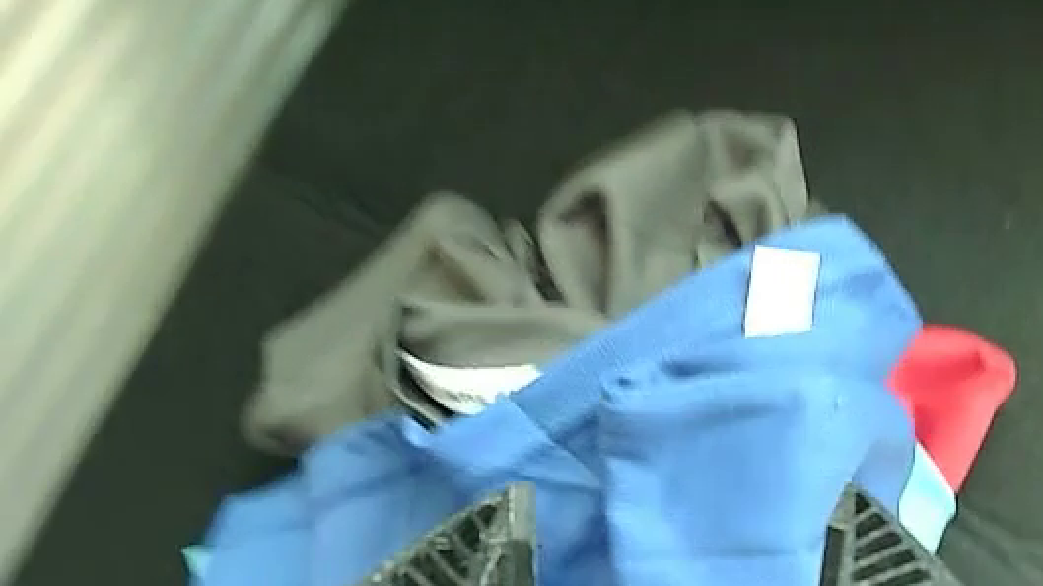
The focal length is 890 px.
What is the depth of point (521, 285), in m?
0.365
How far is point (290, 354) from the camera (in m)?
0.388
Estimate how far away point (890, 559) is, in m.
0.111
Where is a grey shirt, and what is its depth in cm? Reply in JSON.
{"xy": [590, 243], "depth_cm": 36.4}
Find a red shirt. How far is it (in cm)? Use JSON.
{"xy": [951, 393], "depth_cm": 30.6}
